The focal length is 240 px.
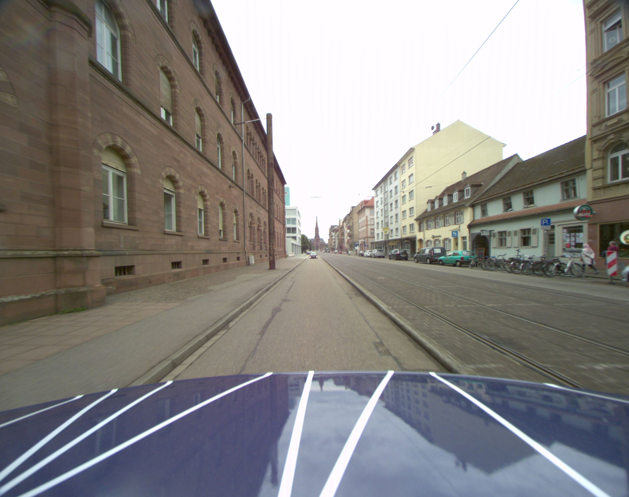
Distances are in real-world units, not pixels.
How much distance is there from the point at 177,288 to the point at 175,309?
13.3 feet

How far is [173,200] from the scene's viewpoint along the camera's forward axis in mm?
12809

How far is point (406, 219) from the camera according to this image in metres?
42.8

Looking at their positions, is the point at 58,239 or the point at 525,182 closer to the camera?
the point at 58,239

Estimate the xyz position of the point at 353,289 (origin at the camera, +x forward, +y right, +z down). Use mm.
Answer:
(9663, 1592, 1681)

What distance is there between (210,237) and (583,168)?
79.2 ft

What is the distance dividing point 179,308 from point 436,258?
23.8 meters

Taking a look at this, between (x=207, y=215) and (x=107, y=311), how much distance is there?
9737 millimetres

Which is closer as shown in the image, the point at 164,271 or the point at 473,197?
the point at 164,271

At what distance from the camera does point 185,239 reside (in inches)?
489

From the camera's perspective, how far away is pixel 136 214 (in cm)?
902

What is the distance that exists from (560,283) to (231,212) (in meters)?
20.2

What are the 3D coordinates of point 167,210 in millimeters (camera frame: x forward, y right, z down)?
(12002, -7546, -1932)

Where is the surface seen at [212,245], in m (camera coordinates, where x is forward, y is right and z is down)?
(15.54, -6.80, -0.15)

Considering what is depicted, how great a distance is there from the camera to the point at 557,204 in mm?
16668

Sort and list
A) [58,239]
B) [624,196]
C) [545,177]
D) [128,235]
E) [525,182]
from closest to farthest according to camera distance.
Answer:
[58,239] < [128,235] < [624,196] < [545,177] < [525,182]

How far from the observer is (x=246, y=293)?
350 inches

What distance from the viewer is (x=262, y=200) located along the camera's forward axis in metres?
31.0

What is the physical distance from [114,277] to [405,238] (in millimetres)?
41550

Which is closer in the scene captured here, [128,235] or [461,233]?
[128,235]

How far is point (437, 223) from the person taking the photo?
1283 inches

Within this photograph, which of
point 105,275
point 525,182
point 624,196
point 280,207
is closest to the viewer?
point 105,275

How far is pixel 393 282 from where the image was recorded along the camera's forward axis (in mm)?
10780
